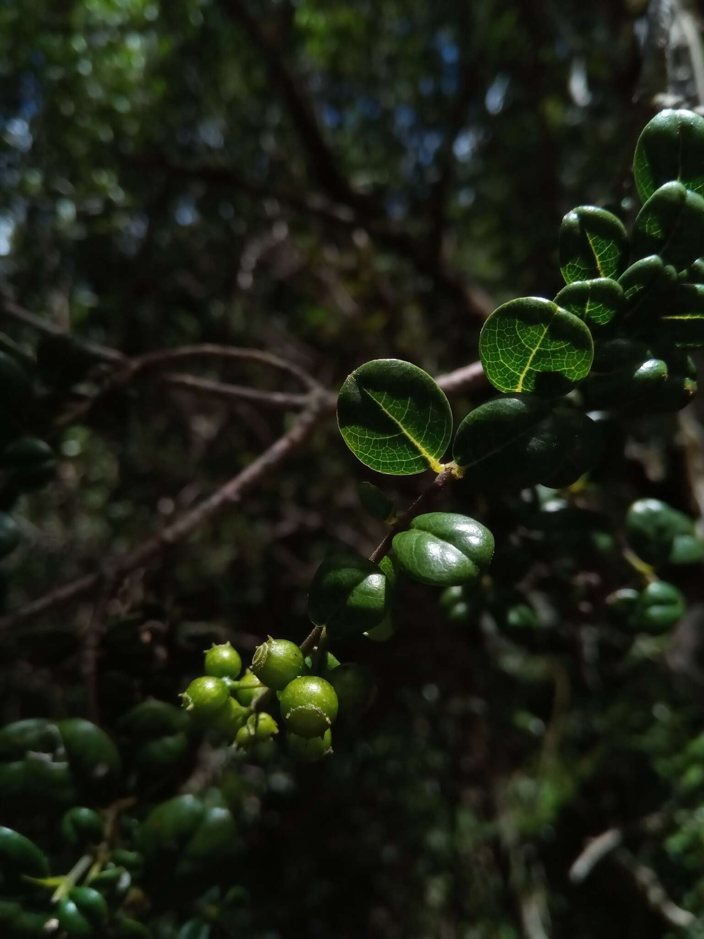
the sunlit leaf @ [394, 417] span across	1.5 cm
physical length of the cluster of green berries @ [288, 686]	2.7 cm
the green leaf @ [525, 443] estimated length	2.1 cm
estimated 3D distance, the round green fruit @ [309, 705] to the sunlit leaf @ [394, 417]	4.2 cm
